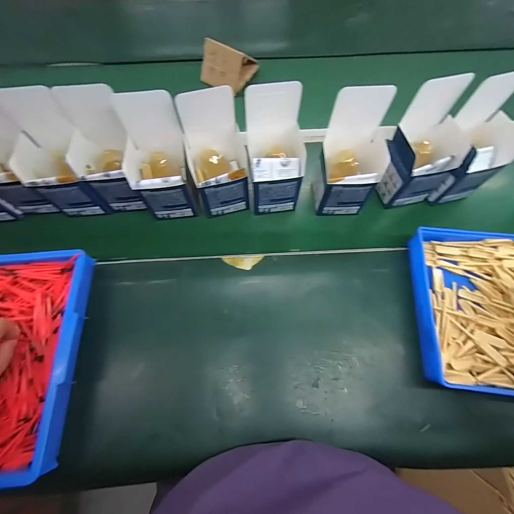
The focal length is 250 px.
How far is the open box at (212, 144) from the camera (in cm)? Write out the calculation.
Endpoints: (203, 89), (227, 214)
Physical span ≈ 20.6 cm
Span in pixels = √((227 − 203)² + (214 − 89)²) = 127 px
Depth = focal length × physical span / span in pixels = 250 × 20.6 / 127 = 40.6 cm
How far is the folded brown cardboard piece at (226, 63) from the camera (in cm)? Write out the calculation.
Endpoints: (203, 46), (258, 70)
Physical span ≈ 13.9 cm
Span in pixels = √((258 − 203)² + (70 − 46)²) = 60 px
Depth = focal length × physical span / span in pixels = 250 × 13.9 / 60 = 57.9 cm
